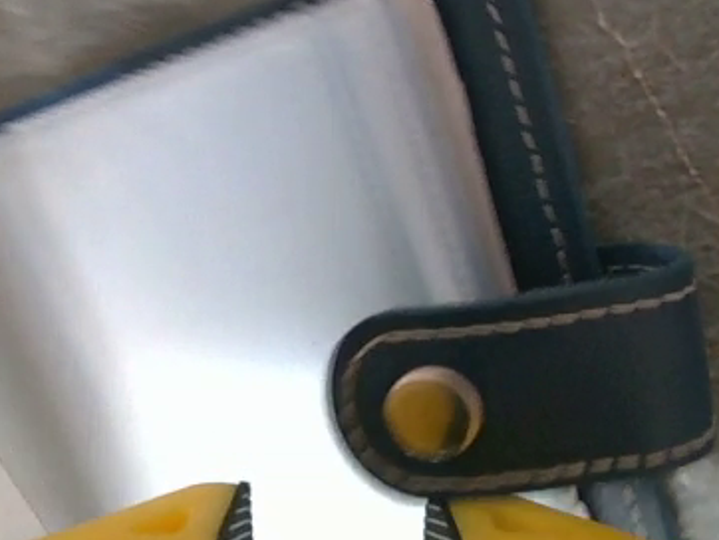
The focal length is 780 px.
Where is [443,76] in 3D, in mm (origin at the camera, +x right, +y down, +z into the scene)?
(10, -23, 91)

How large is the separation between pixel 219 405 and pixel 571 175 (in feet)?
0.216

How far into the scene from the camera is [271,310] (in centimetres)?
11.1

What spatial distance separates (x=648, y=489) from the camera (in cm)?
10.5

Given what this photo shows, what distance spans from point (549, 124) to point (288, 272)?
4.0 cm

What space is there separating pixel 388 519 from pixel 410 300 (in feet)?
0.133

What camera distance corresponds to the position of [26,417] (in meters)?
0.155

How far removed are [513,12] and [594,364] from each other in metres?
0.040

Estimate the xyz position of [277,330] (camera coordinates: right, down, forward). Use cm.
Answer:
(-1.2, 0.9, 11.2)

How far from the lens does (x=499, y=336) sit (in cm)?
8.1

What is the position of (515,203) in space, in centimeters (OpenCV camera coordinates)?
(1.9, -0.8, 9.4)

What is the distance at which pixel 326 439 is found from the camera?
119 mm

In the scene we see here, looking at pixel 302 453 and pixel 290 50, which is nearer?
pixel 290 50

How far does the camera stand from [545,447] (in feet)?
0.269

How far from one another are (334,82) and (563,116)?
28 millimetres

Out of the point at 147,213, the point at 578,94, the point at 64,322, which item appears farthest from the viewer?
the point at 64,322

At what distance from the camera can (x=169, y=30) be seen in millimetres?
111

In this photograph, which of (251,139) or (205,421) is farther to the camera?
(205,421)

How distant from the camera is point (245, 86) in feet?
0.327

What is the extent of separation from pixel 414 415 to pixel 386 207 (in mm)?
27

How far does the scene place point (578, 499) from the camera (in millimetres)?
109

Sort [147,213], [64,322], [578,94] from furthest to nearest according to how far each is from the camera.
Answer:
[64,322] > [147,213] > [578,94]
